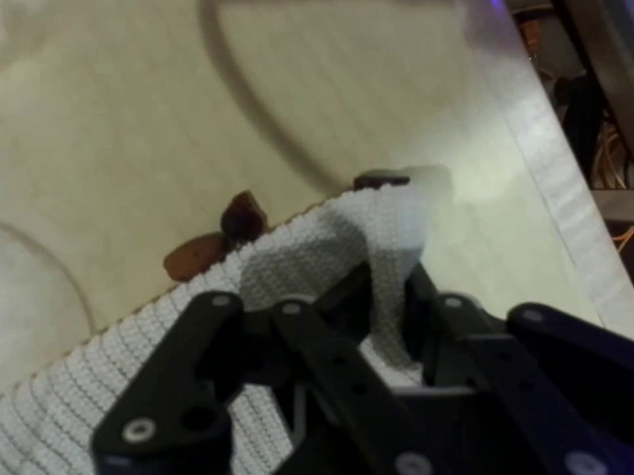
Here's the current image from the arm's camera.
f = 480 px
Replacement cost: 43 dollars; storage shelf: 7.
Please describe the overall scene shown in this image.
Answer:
A black mechanical gripper is holding the edge of a white, ribbed cloth above a pale surface. A few small brown and dark reddish objects lie along the edge of the cloth. Beyond the edge of the surface, at the upper right, some wires are visible.
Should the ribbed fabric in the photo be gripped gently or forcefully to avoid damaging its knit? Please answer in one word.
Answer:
Gently
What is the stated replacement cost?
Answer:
43 dollars
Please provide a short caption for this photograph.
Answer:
Robotic gripper pinching a cloth
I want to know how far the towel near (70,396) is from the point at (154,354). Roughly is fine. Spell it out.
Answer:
Six centimetres.
